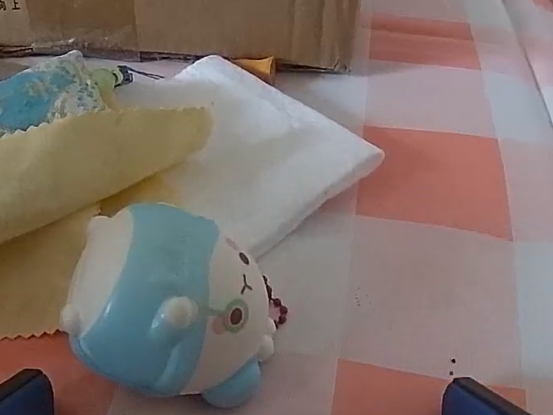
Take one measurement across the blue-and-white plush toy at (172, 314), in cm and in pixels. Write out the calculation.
Actual size ≈ 4.3 cm
Edge pixels: (148, 395), (203, 217)
Apparent size = √((203 - 148)² + (395 - 217)²) = 186 px
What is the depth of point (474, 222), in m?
0.20
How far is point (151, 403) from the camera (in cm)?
15.1
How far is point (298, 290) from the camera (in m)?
0.18
